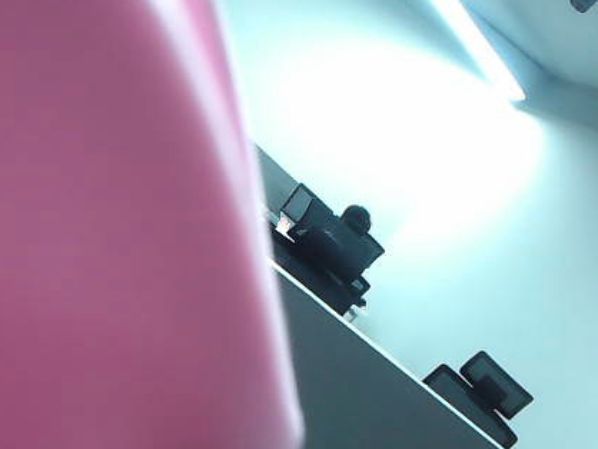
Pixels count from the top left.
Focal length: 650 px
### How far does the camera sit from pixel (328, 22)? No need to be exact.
4.6 metres.

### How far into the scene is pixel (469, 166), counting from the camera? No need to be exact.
4.7 metres.

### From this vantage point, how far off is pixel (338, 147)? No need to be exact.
4.8 metres.

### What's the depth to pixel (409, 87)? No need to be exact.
4.8 metres.

